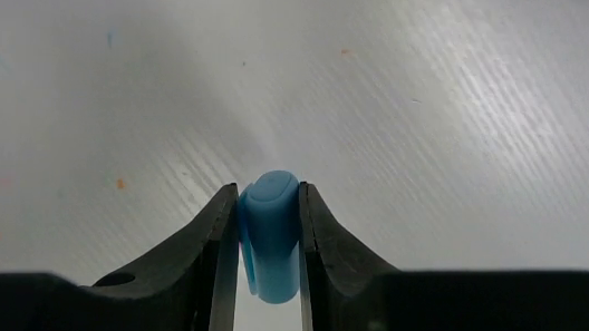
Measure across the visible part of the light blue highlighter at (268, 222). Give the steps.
Actual size ≈ 4.5 cm
Edges: (267, 173), (271, 302)
Size in the image = √((271 - 267)² + (302 - 173)²) = 129 px
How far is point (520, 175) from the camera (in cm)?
19.9
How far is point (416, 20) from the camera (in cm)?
18.6
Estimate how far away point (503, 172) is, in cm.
19.8
